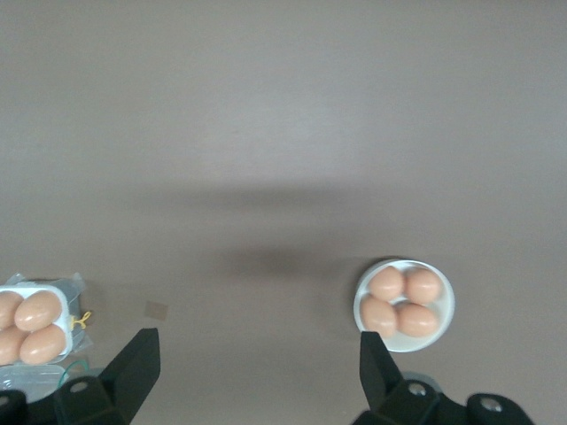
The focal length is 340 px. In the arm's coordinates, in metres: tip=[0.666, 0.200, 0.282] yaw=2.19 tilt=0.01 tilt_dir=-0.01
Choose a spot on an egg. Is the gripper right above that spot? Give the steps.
Egg: pixel (40, 309)
Going straight down, the gripper lands at: (276, 232)
Error right in the picture ≈ -0.282 m
Error up in the picture ≈ -0.079 m
Picture right, in the arm's axes = (cos(yaw), sin(yaw)) = (cos(2.19), sin(2.19)) = (-0.580, 0.814)
Picture up, in the arm's axes = (-sin(yaw), cos(yaw)) = (-0.814, -0.580)
Move = error right × picture right + error up × picture up = -0.282 × (-0.580, 0.814) + (-0.079) × (-0.814, -0.580) = (0.228, -0.184) m
Target = tip + move = (0.666, 0.200) + (0.228, -0.184) = (0.894, 0.016) m
Length of the move = √(0.228² + (-0.184)²) = 0.293 m
Lined up (within 0.02 m)? 0.293 ≥ 0.02, so no
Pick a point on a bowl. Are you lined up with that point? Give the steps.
Bowl: pixel (400, 343)
Going straight down, the gripper lands at: (276, 232)
Error right in the picture ≈ 0.155 m
Error up in the picture ≈ -0.139 m
Picture right, in the arm's axes = (cos(yaw), sin(yaw)) = (cos(2.19), sin(2.19)) = (-0.580, 0.814)
Picture up, in the arm's axes = (-sin(yaw), cos(yaw)) = (-0.814, -0.580)
Move = error right × picture right + error up × picture up = 0.155 × (-0.580, 0.814) + (-0.139) × (-0.814, -0.580) = (0.023, 0.207) m
Target = tip + move = (0.666, 0.200) + (0.023, 0.207) = (0.689, 0.407) m
Length of the move = √(0.023² + 0.207²) = 0.208 m
Lined up (within 0.02 m)? 0.208 ≥ 0.02, so no
